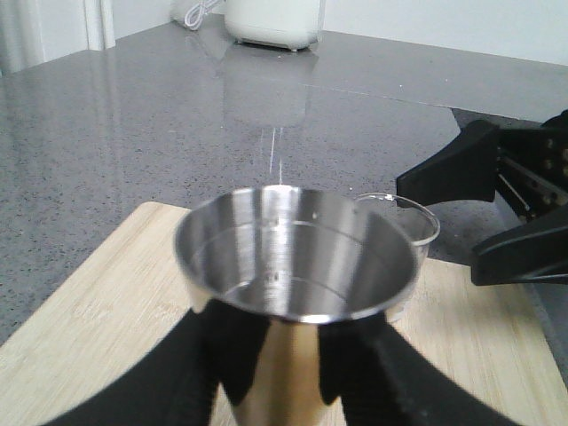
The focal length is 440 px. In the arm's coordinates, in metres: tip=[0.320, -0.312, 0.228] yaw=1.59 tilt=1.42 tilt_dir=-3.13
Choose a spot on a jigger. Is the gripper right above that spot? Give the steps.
Jigger: pixel (297, 267)
Where the gripper would land: (283, 319)
Gap right in the image: about 0.002 m
Gap up in the image: about 0.003 m
Image right, in the arm's axes = (cos(yaw), sin(yaw)) = (cos(1.59), sin(1.59)) = (-0.019, 1.000)
Image up, in the arm's axes = (-sin(yaw), cos(yaw)) = (-1.000, -0.019)
Move = gap right * image right + gap up * image up = 0.002 * (-0.019, 1.000) + 0.003 * (-1.000, -0.019) = (-0.003, 0.002) m
Goal = tip + move = (0.320, -0.312) + (-0.003, 0.002) = (0.317, -0.310) m
Distance to move = sqrt((-0.003)^2 + 0.002^2) = 0.004 m
Lined up (within 0.02 m)? 0.004 < 0.02, so yes
